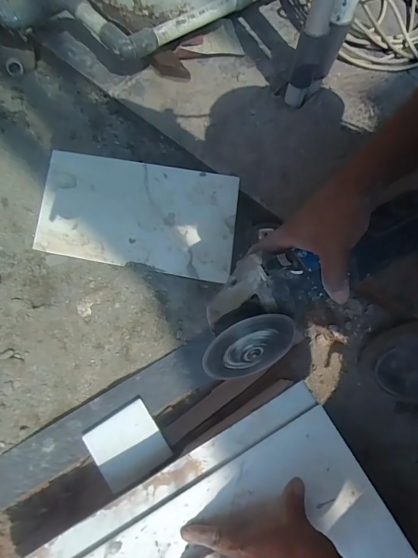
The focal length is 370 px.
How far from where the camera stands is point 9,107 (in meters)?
0.594

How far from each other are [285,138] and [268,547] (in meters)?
0.558

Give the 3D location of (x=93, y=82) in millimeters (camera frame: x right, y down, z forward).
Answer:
(-210, -358, 677)

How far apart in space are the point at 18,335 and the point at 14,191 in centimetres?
21.6

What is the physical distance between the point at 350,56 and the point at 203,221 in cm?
43.7

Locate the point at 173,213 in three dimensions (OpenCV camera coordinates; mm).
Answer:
(-53, -98, 560)

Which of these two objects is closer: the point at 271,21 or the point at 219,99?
the point at 219,99

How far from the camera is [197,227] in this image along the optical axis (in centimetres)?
56.1

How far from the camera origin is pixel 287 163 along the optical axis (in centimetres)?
60.1

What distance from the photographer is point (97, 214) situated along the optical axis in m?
0.553

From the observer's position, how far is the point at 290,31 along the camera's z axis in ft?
2.396

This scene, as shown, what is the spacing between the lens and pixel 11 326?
21.49 inches

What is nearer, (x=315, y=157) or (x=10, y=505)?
(x=10, y=505)

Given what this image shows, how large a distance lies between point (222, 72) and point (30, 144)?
0.362m

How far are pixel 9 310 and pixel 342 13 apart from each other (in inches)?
25.58

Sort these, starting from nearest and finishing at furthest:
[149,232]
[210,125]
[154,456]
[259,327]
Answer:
1. [259,327]
2. [154,456]
3. [149,232]
4. [210,125]

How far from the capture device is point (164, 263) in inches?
21.43

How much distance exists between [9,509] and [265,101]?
0.731m

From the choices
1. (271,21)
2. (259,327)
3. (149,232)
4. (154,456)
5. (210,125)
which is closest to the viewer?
(259,327)

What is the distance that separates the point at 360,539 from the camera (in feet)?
1.285

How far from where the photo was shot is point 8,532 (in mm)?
481

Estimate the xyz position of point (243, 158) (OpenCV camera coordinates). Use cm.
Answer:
(5.5, -19.4, 59.7)

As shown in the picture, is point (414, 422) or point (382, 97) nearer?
point (414, 422)
